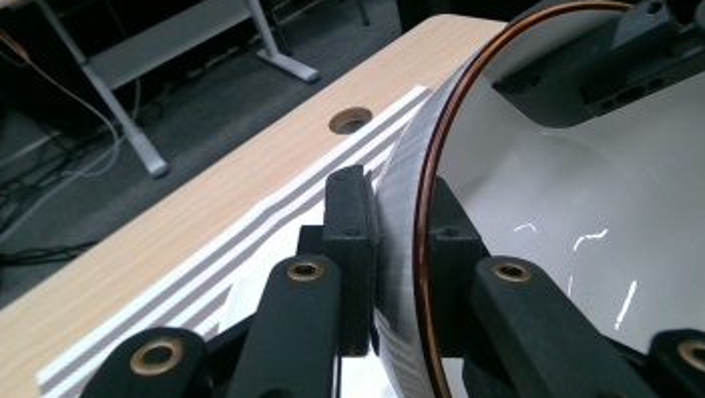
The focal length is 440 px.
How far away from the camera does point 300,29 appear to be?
2.35m

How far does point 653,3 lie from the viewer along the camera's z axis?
0.299 feet

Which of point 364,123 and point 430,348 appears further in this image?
point 364,123

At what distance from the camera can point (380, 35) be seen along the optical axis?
80.91 inches

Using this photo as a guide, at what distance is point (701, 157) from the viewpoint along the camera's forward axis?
0.417ft

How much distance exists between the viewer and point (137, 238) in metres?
0.43

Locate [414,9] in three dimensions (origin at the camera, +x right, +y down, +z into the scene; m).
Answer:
(0.232, -0.709, 1.603)

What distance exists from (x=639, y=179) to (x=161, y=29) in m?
1.99

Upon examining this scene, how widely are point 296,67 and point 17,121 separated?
122.9cm

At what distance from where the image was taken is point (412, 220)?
0.229ft

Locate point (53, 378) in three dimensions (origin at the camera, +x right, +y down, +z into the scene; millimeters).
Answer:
(-231, 138, 334)

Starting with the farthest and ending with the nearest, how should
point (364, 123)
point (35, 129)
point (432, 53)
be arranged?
point (35, 129) → point (432, 53) → point (364, 123)

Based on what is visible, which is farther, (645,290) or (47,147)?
(47,147)

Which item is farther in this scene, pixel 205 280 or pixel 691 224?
pixel 205 280

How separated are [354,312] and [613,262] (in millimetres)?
103

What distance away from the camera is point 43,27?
150.0cm

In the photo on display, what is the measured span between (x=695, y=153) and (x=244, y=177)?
0.39 metres

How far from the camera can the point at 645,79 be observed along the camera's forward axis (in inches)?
3.88

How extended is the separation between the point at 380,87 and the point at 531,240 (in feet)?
1.32

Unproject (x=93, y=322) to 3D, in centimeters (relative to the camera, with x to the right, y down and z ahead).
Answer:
(-21.9, 10.4, 36.7)

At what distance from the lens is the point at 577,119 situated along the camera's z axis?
0.344ft

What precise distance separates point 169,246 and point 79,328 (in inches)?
3.84

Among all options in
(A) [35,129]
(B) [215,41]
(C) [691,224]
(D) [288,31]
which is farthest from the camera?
(D) [288,31]
